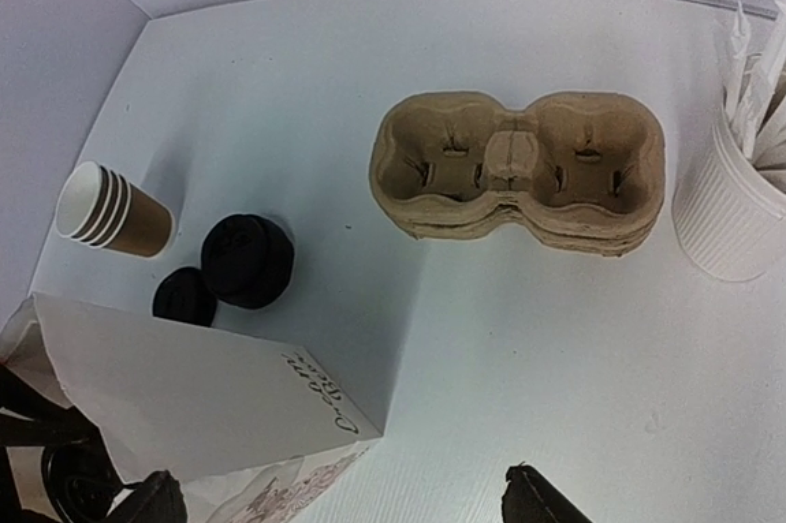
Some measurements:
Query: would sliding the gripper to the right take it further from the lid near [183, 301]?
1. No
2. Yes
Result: 2
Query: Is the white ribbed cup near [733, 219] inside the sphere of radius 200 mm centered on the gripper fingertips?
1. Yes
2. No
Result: 2
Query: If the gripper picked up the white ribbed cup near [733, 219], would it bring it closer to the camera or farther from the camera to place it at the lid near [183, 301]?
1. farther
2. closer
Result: 1
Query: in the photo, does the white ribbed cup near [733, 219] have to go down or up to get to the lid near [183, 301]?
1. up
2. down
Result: 2
